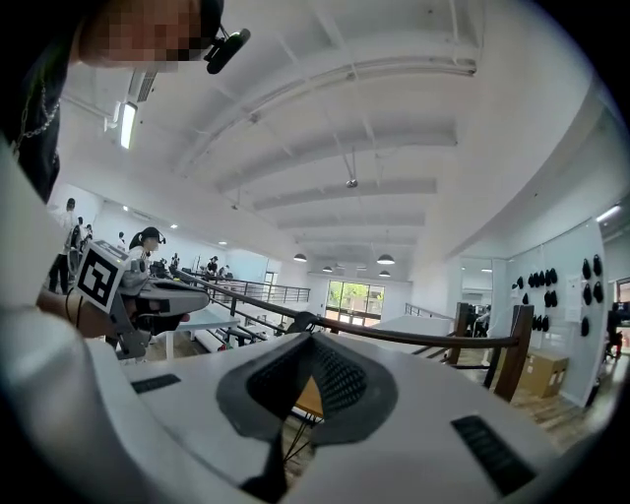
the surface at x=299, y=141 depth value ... 222 cm
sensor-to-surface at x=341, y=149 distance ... 172 cm
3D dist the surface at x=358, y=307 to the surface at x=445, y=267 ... 444 cm
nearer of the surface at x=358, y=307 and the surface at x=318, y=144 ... the surface at x=318, y=144
